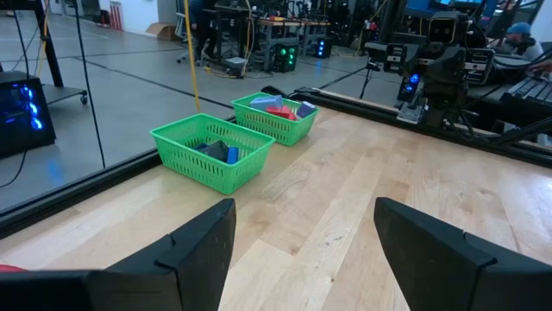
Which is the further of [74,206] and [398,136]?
[398,136]

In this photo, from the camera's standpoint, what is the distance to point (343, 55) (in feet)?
19.860

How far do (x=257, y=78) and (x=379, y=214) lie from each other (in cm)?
447.5

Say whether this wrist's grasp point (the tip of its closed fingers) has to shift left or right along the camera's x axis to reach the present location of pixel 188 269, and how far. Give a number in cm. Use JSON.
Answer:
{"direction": "left", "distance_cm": 3.1}

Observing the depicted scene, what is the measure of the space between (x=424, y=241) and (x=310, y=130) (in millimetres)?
518

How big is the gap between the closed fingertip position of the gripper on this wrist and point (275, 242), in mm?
220

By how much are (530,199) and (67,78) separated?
4066mm

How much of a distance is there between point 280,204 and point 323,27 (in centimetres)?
578.9

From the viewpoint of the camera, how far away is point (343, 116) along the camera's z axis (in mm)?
725

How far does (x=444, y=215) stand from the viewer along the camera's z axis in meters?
0.394

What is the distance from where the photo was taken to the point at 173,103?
9.876 ft

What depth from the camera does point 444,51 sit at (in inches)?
20.12

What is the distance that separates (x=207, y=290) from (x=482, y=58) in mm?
585

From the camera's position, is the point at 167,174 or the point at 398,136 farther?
the point at 398,136

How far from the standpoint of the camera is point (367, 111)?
0.735 meters

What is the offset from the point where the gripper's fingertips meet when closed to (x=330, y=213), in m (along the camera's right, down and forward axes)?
(0.059, 0.054, 0.261)

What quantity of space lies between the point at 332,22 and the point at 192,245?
620.9cm

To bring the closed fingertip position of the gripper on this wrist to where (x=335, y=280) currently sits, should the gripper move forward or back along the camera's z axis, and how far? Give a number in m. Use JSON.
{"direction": "forward", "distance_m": 0.167}

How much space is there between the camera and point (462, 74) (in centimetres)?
50.5

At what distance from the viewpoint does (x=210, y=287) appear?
0.079 meters

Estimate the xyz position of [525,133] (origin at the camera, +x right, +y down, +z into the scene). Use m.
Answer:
(0.530, -0.053, 0.593)

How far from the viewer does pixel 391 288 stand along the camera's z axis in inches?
10.85

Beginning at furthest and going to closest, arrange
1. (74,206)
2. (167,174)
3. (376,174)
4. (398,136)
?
(398,136) > (376,174) > (167,174) > (74,206)

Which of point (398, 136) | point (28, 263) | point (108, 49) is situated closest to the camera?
point (28, 263)

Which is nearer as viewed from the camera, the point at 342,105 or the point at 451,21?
the point at 451,21

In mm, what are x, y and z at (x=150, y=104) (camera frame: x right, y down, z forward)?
(-1333, -555, 2901)

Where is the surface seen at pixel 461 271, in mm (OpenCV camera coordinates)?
(41, 26, 63)
